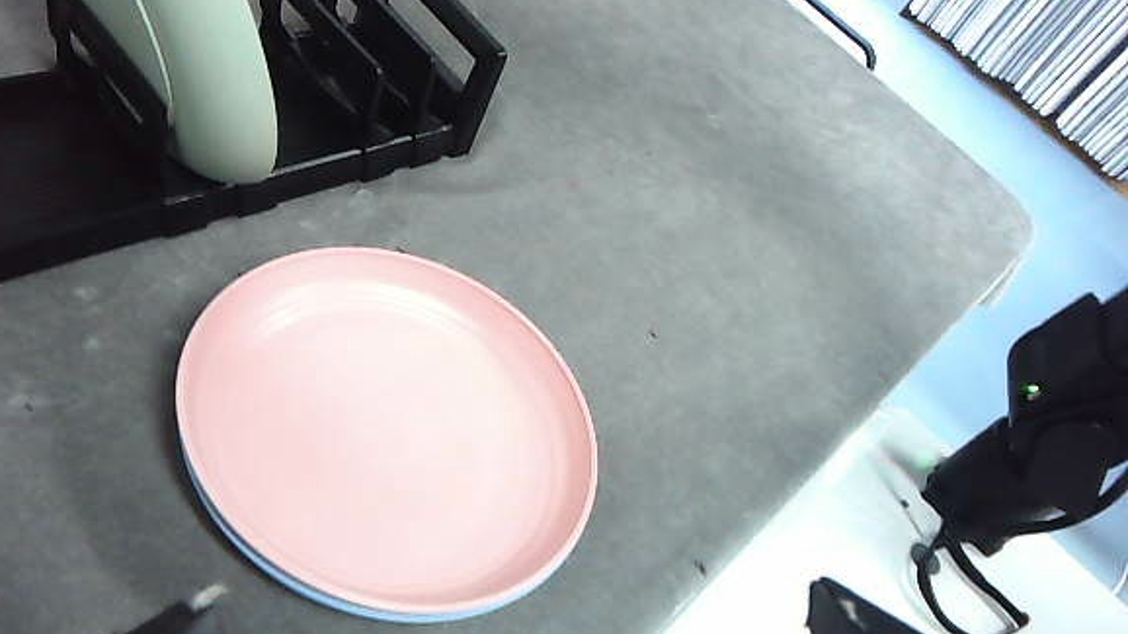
The pink plate is roughly 0.20 meters across.
From the viewpoint of this photo, the black plate rack is 0.45 meters away.
